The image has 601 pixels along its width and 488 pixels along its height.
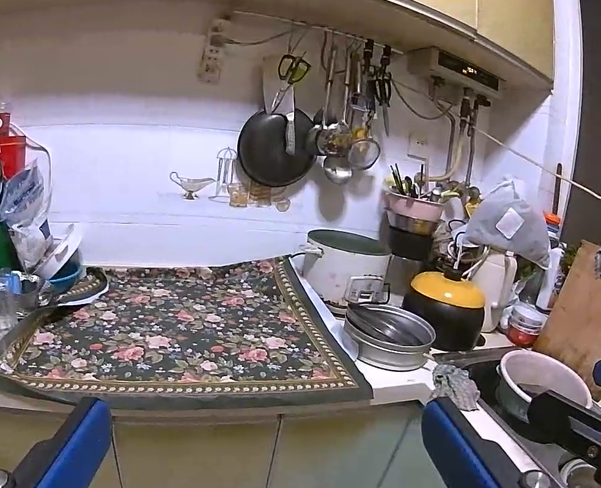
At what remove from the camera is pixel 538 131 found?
1112 millimetres

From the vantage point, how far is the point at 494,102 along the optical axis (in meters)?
1.29

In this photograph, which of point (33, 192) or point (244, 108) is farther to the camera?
point (244, 108)

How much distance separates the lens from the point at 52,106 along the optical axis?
86.8 cm

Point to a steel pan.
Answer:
(389, 332)

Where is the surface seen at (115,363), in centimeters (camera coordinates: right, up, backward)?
(-36.3, -22.8, -64.7)

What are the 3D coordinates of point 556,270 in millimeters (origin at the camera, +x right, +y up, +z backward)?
(842, -54, -1027)

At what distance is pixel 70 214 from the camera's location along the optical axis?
3.189 ft

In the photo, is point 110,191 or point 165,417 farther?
point 110,191

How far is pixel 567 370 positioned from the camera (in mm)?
787

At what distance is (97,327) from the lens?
761 millimetres

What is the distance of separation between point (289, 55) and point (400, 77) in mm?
411

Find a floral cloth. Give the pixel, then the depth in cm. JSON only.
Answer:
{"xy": [175, 341], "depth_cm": 77.2}

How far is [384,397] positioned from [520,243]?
2.096ft

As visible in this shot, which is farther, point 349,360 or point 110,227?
point 110,227

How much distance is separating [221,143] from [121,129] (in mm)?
295

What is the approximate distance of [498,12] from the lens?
2.849 feet

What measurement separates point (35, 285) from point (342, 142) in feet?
3.09

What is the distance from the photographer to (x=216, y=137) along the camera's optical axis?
1.06m
